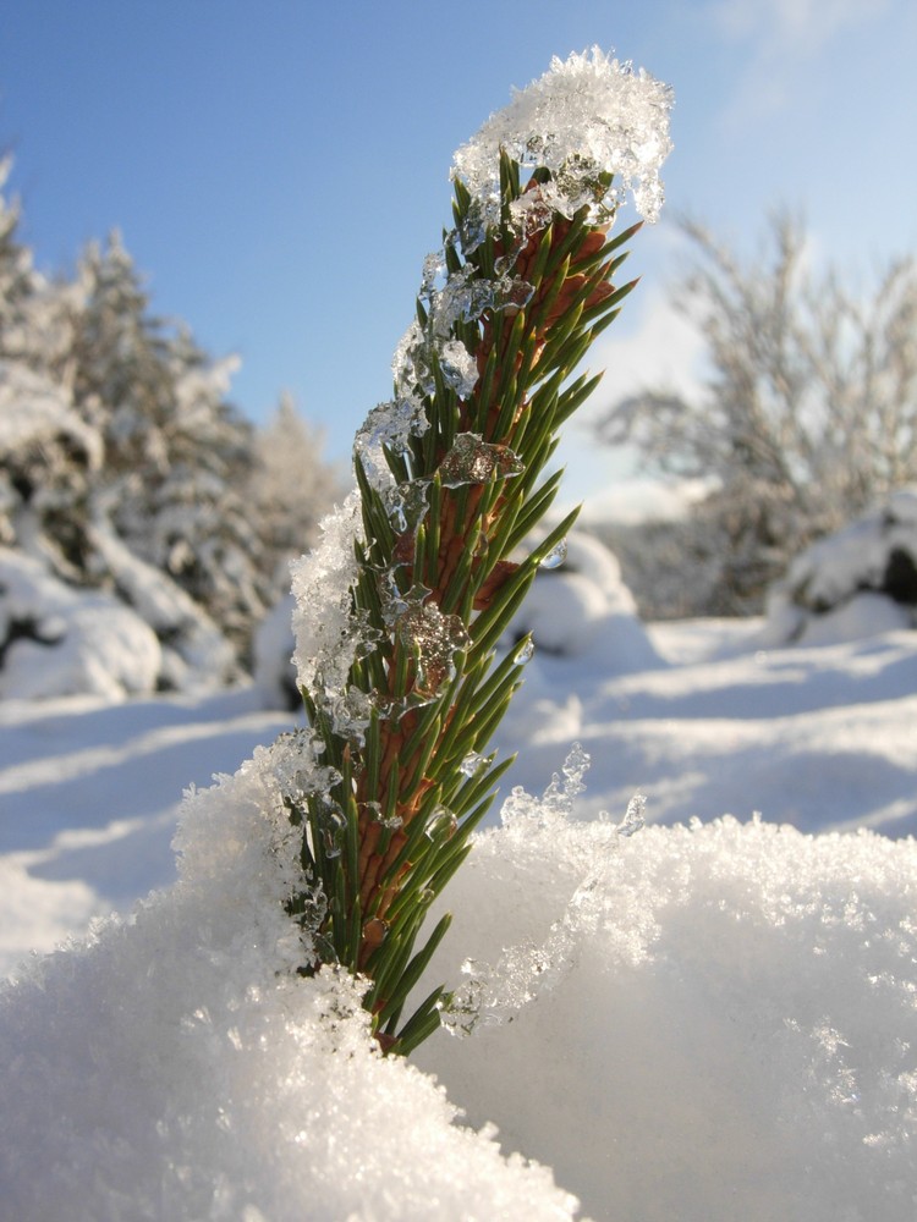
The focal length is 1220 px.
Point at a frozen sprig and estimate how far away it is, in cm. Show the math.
Pixel: (459, 537)
Edges: (378, 1035), (569, 60)
Size in pixels = √((569 − 378)² + (1035 − 60)²) = 994 px
Real size ≈ 10.0 cm
Depth = focal length × real size ÷ size in pixels = 1220 × 10.0 ÷ 994 = 12.3 cm
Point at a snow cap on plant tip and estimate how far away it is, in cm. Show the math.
Pixel: (577, 135)
Edges: (452, 159), (668, 120)
Size in pixels = √((668 − 452)² + (159 − 120)²) = 219 px
Real size ≈ 2.2 cm
Depth = focal length × real size ÷ size in pixels = 1220 × 2.2 ÷ 219 = 12.3 cm
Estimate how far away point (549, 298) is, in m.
0.123
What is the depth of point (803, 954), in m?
0.139
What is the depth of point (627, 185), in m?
0.123
